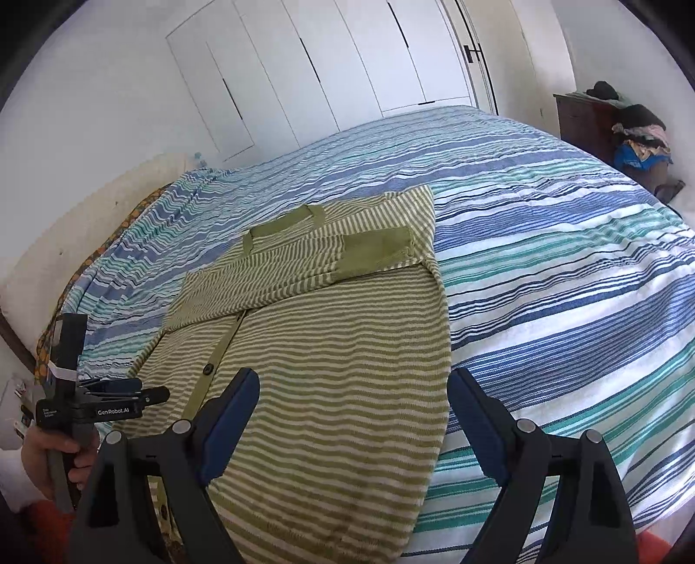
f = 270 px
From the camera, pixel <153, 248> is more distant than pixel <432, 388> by six hundred eighty-three millimetres.
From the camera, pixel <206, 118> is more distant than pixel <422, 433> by one thousand seven hundred three millimetres.
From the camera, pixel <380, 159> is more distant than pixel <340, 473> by five hundred seven millimetres.
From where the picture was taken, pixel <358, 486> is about one hundred twenty-three millimetres away.
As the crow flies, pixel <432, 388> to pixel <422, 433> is thirty-two millimetres.
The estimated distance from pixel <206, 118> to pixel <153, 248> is one thousand nine hundred nine millimetres.
